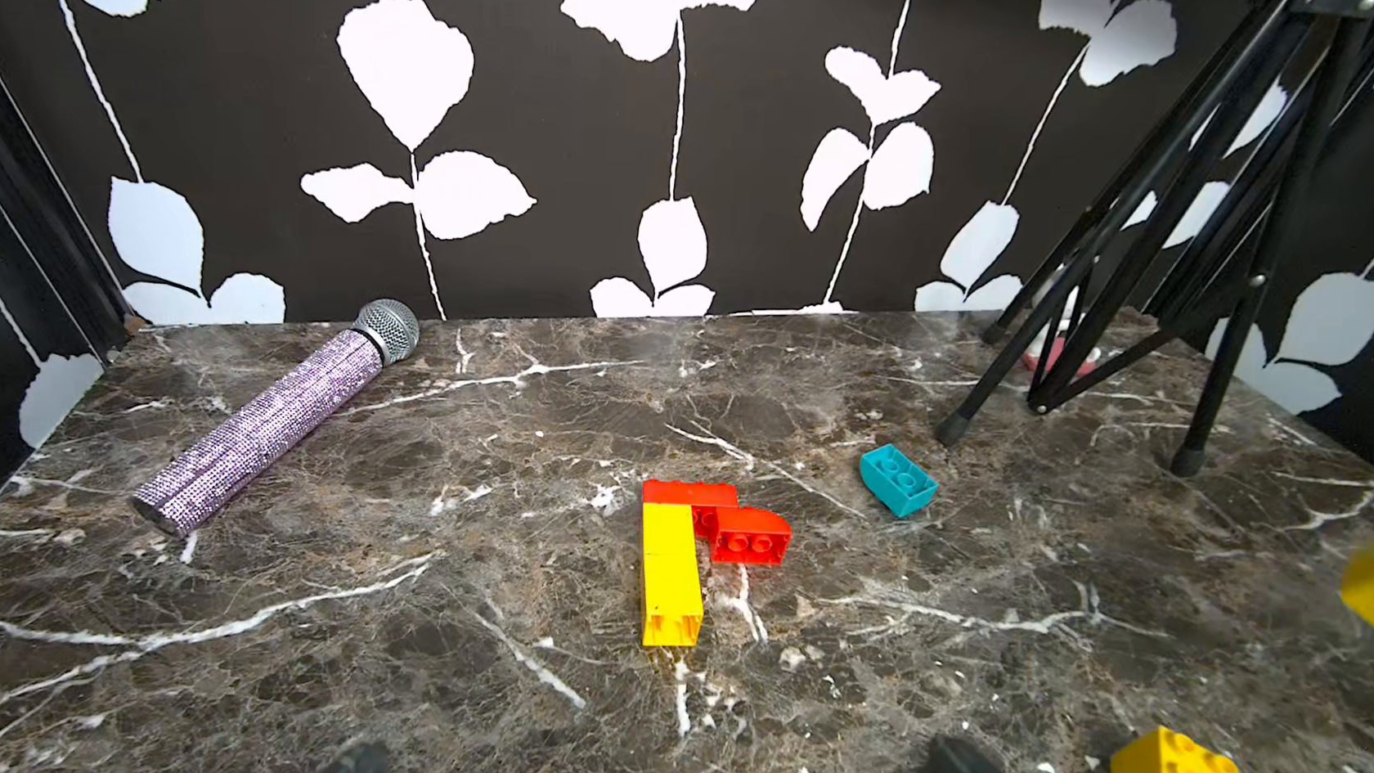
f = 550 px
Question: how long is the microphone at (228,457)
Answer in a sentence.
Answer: It's about 22.9 cm long.

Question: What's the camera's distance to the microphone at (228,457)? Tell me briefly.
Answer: Maybe 35.3 cm.

